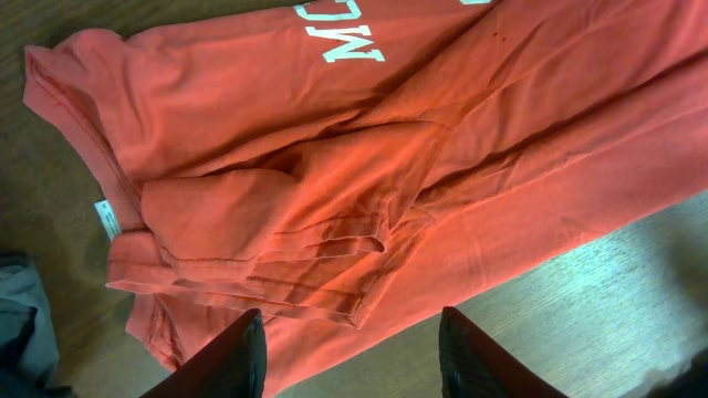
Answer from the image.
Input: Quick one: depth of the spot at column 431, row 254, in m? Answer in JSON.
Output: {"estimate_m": 0.28}
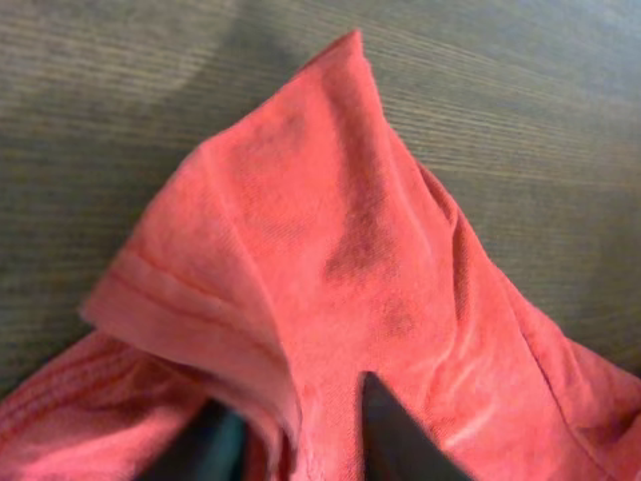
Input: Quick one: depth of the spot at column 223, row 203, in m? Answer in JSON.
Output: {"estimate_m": 0.12}
